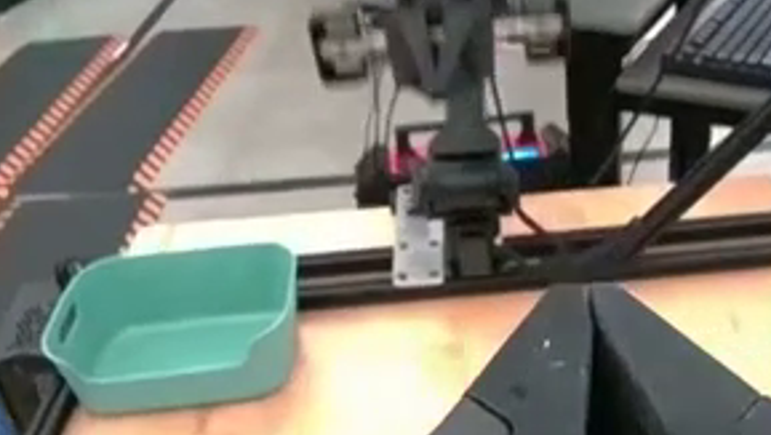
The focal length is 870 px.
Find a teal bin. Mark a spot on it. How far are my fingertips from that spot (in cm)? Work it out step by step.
Where the fingertips would meet: pixel (594, 332), depth ≈ 11.0 cm
Teal bin: pixel (172, 329), depth ≈ 82.7 cm
Forward = object depth - fingertip depth = 82.7 - 11.0 = 71.7 cm
Right of the fingertips ≈ -33.8 cm
Down from the fingertips ≈ 12.3 cm
Total distance = sqrt(forward^2 + right^2 + down^2) = sqrt(71.7^2 + (-33.8)^2 + 12.3^2) = 80.2 cm
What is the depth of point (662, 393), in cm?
7.7
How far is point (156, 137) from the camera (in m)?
3.04
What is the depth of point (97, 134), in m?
3.08
